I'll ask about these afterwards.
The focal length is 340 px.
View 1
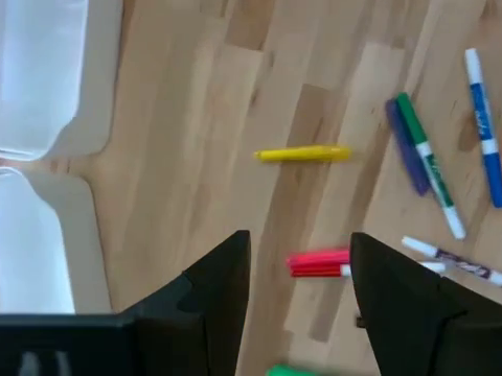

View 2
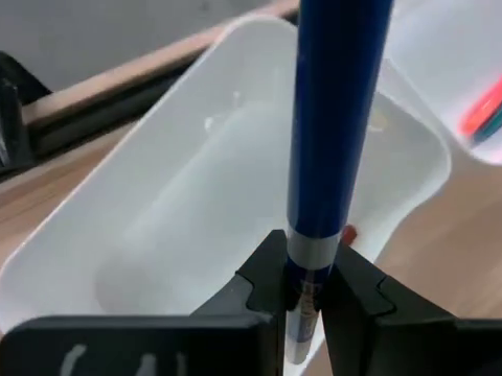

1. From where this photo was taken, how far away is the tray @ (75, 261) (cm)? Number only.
18.7
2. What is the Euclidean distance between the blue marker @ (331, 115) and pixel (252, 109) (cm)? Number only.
20.4
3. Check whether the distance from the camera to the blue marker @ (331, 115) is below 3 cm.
No
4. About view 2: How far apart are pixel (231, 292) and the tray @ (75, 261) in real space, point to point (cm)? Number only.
15.2
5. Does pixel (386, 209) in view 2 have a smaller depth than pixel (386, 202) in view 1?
Yes
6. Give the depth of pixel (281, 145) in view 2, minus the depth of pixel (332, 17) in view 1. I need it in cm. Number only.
-5.6
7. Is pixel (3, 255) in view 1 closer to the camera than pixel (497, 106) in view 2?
No
